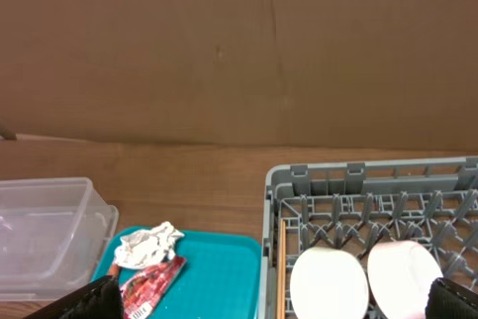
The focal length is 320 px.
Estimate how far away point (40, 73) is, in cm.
66.6
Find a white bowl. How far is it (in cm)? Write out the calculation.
Pixel: (328, 282)
Edge pixels: (290, 291), (368, 291)
Apparent size = 368 − 290 = 78 px
True size ≈ 10.2 cm
Distance from the camera = focal length × true size / apparent size = 320 × 10.2 / 78 = 41.8 cm
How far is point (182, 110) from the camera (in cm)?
68.4
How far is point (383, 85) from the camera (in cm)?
55.7
